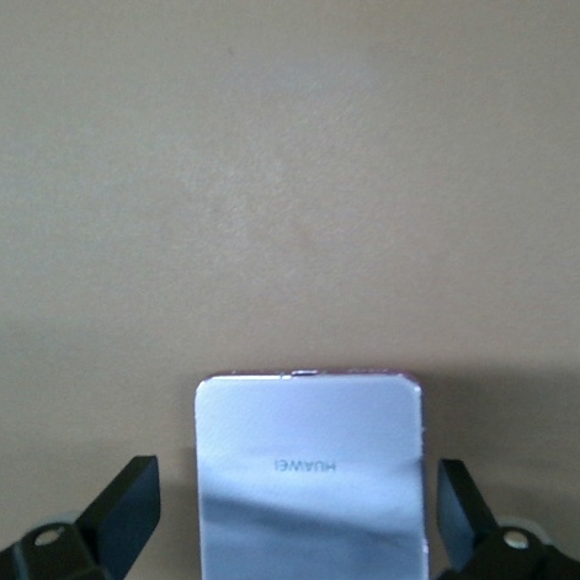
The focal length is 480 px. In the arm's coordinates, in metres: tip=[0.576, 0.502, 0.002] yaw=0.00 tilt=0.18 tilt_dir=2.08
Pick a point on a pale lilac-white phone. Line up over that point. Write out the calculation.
Pale lilac-white phone: pixel (307, 480)
Spot straight below the gripper: (302, 470)
Offset right in the image ≈ 0.004 m
Offset up in the image ≈ 0.002 m
Image right, in the arm's axes = (cos(yaw), sin(yaw)) = (cos(0.00), sin(0.00)) = (1.000, 0.000)
Image up, in the arm's axes = (-sin(yaw), cos(yaw)) = (0.000, 1.000)
Move = offset right × image right + offset up × image up = 0.004 × (1.000, 0.000) + 0.002 × (0.000, 1.000) = (0.004, 0.002) m
Goal = tip + move = (0.576, 0.502) + (0.004, 0.002) = (0.580, 0.504) m
Length of the move = √(0.004² + 0.002²) = 0.004 m
Already lined up (within 0.02 m)? 0.004 < 0.02, so yes
